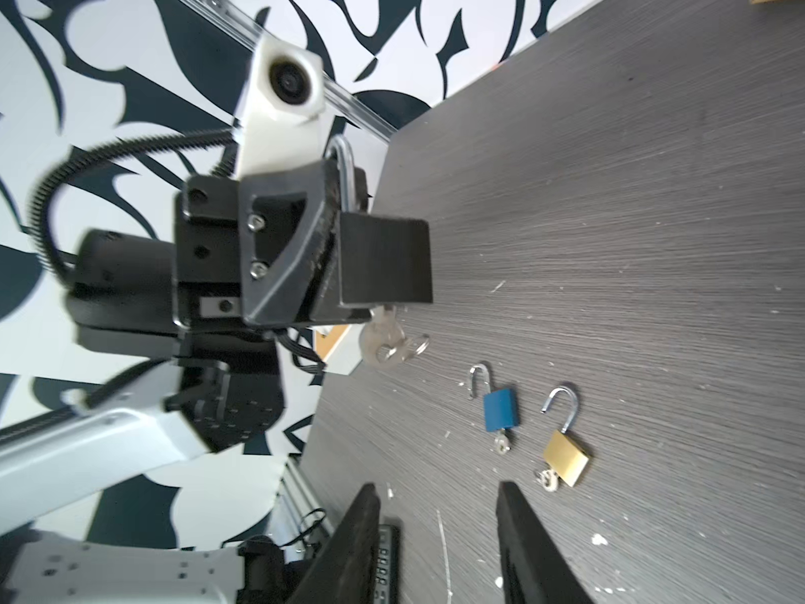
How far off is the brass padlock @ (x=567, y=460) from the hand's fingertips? Roughly 22.2 centimetres
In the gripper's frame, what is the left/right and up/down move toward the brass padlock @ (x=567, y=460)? 10.7 centimetres right / 14.3 centimetres down
